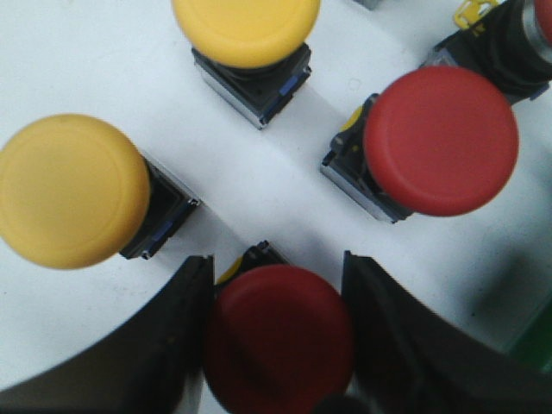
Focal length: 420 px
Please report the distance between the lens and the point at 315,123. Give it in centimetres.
18.1
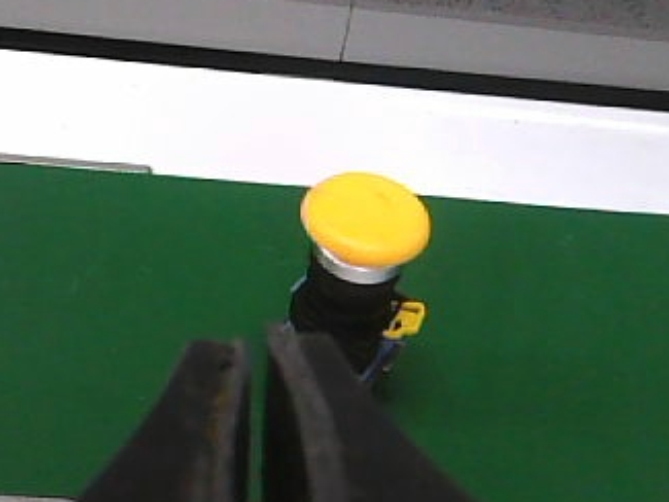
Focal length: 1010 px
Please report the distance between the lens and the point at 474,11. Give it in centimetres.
57.5
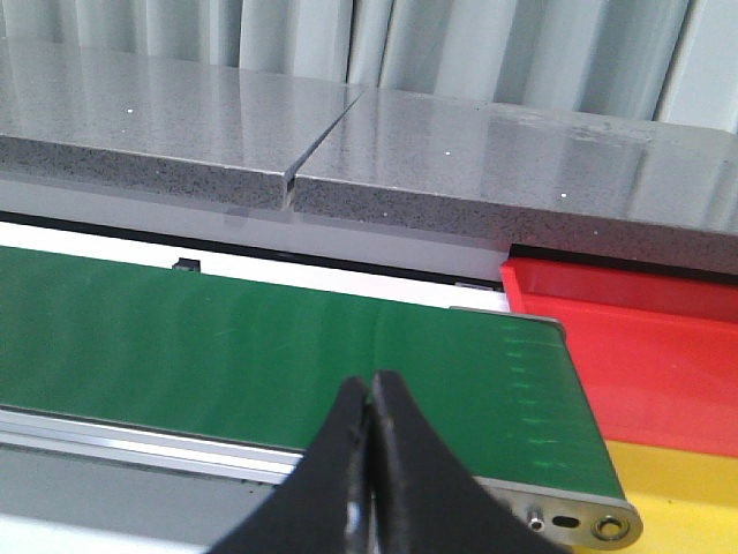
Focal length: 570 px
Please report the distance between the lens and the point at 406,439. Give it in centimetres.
8.6
